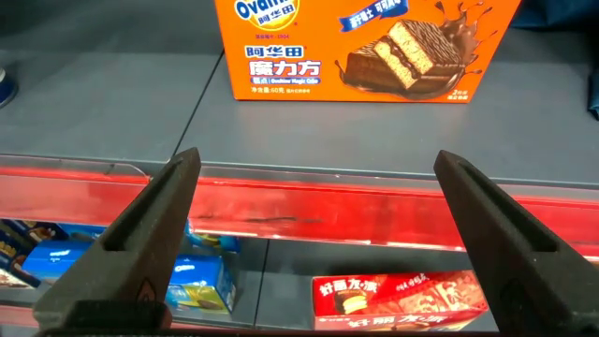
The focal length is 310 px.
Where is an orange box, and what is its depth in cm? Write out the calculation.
Location: (362, 51)
Endpoints: (226, 51), (494, 51)
Size in the image = 494 - 226 = 268 px
Physical size ~ 17.6 cm
Distance = focal length * physical size / size in the image = 310 * 17.6 / 268 = 20.4 cm
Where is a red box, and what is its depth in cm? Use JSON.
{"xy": [416, 300], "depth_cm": 49.6}
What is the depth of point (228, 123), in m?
0.22
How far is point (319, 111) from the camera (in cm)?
22.5
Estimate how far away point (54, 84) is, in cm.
25.9
